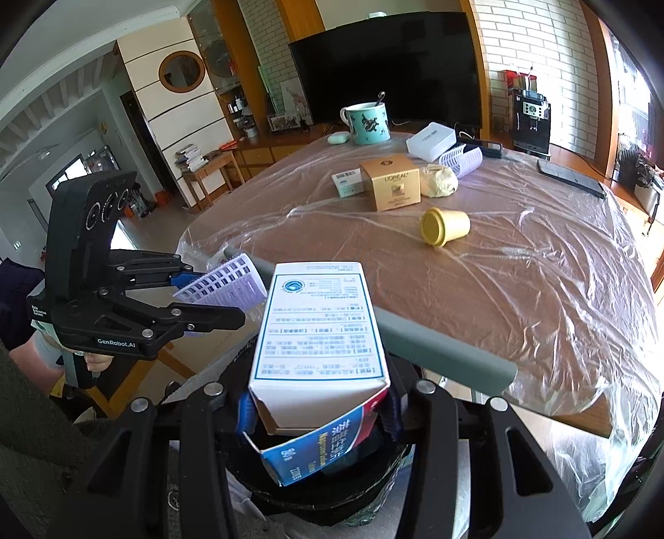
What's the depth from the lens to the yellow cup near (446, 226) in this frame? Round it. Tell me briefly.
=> 20cm from the camera.
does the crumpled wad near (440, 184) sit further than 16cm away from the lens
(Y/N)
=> Y
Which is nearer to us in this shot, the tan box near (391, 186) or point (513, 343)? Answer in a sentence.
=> That would be point (513, 343).
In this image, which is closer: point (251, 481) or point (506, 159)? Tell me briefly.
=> Point (251, 481).
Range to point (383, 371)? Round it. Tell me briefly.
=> Approximately 8cm.
